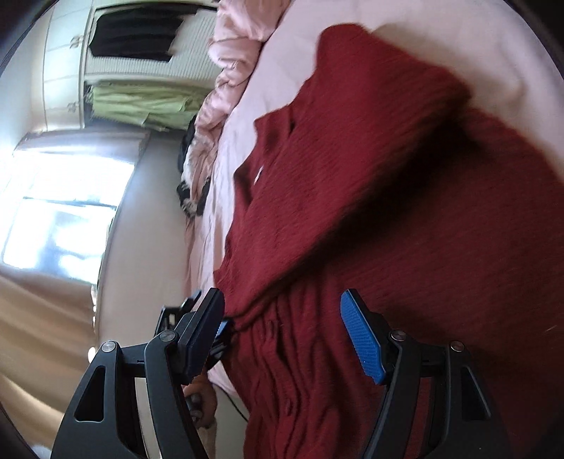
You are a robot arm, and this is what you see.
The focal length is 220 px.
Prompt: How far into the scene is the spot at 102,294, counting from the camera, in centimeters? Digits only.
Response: 87.8

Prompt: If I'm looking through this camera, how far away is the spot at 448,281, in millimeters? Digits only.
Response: 74

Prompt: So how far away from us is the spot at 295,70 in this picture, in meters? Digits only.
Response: 0.297

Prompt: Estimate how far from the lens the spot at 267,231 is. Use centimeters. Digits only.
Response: 23.4

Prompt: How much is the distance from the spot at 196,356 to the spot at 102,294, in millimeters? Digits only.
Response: 1294

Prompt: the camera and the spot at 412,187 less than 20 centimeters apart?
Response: Yep.

